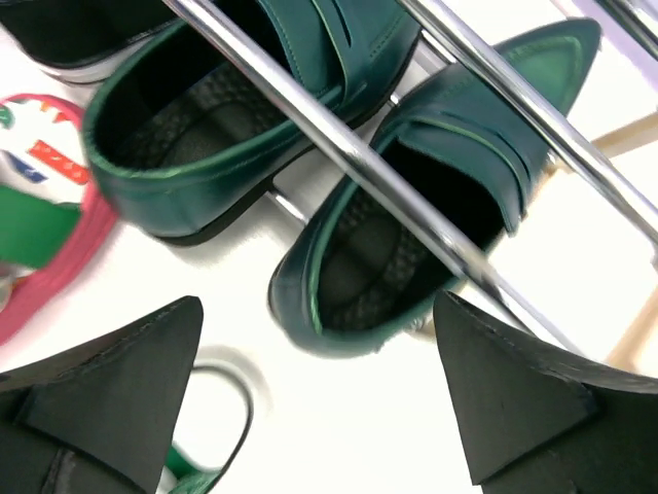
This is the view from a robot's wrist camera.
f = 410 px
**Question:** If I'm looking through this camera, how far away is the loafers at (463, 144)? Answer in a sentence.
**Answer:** Seen from the camera, the loafers at (463, 144) lies at a depth of 8.0 in.

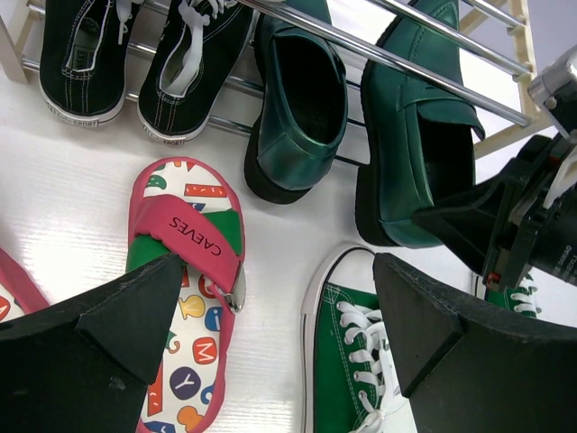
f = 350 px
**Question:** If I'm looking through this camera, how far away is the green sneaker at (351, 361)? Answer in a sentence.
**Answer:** Seen from the camera, the green sneaker at (351, 361) lies at a depth of 13.4 in.

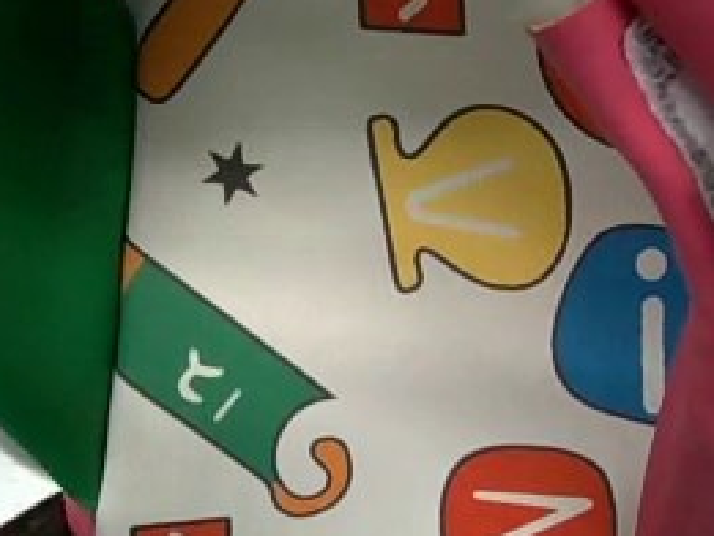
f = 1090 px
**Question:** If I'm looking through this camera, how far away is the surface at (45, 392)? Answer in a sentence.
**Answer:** Seen from the camera, the surface at (45, 392) lies at a depth of 4.3 in.

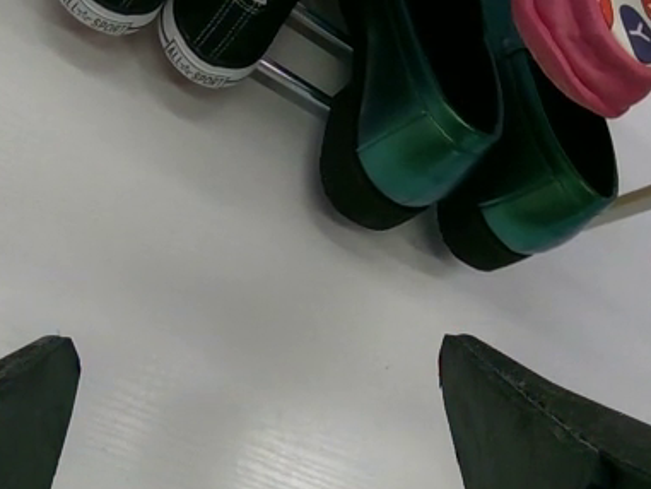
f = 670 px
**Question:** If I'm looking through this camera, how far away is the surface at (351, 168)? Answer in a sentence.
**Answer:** Seen from the camera, the surface at (351, 168) lies at a depth of 15.9 in.

